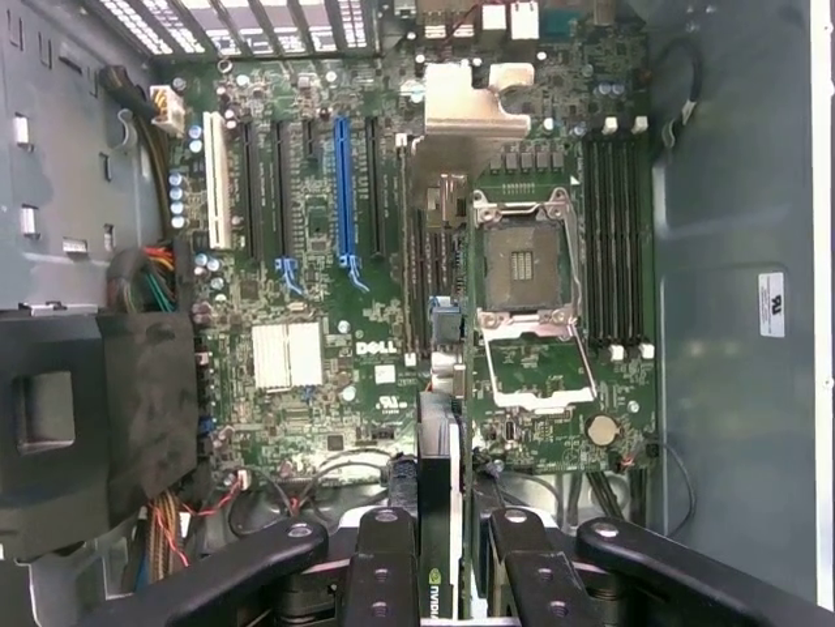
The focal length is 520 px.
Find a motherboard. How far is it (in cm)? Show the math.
Pixel: (337, 307)
Edge pixels: (194, 256), (651, 243)
Apparent span = sqrt((651 - 194)**2 + (256 - 243)**2) = 457 px
True span ~ 30.2 cm
Depth = focal length * true span / apparent span = 520 * 30.2 / 457 = 34.4 cm
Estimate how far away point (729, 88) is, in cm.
26.1
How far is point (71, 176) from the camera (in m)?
0.248
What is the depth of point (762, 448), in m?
0.243
